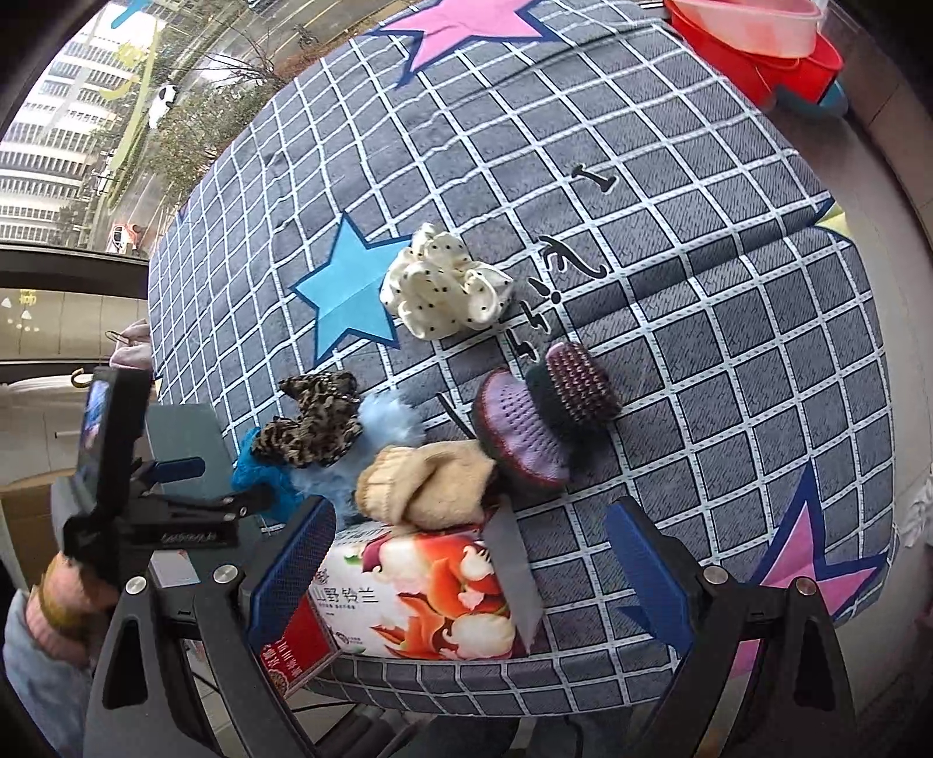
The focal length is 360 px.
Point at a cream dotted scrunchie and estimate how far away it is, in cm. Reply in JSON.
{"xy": [450, 279], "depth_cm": 18.7}
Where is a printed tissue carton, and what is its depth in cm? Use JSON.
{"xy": [432, 594], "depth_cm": 17.7}
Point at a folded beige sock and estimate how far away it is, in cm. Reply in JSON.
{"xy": [432, 483], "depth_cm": 17.7}
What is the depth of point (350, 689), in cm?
28.2
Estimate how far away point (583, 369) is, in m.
0.16
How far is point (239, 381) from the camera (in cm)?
32.2
